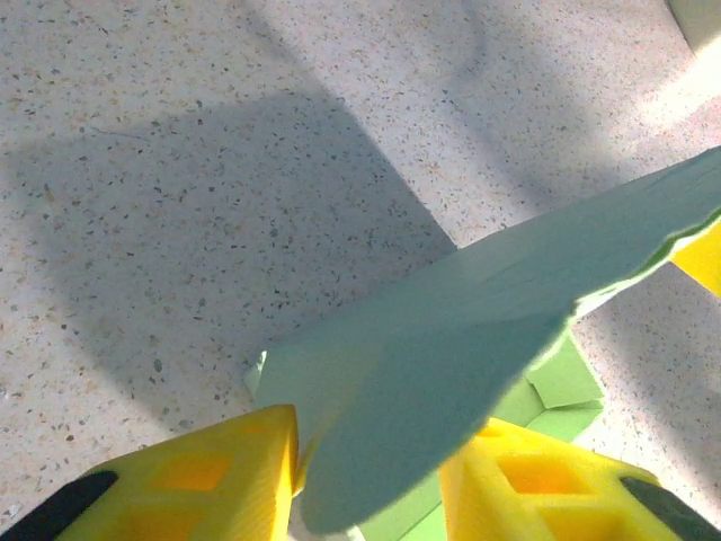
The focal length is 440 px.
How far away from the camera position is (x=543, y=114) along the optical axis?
346mm

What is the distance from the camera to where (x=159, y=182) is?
0.219 metres

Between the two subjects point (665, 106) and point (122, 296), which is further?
point (665, 106)

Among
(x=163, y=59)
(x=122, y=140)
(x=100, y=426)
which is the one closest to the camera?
(x=100, y=426)

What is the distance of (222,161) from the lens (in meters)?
0.235

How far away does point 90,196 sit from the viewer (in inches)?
8.07

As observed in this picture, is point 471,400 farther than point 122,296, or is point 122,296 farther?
point 122,296

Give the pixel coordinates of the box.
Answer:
(451, 338)

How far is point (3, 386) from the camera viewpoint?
0.171m

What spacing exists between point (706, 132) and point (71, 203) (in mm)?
540

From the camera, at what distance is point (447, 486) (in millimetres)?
83

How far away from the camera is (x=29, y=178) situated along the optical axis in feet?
0.650

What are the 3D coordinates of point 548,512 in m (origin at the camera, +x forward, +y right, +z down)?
(0.056, 0.024, 0.031)

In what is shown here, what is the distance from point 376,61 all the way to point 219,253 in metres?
0.176

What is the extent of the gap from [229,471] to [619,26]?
1.762ft

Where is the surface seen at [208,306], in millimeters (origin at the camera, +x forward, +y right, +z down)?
(209, -72, 17)

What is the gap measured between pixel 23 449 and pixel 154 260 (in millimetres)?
89

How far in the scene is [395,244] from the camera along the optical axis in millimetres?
258
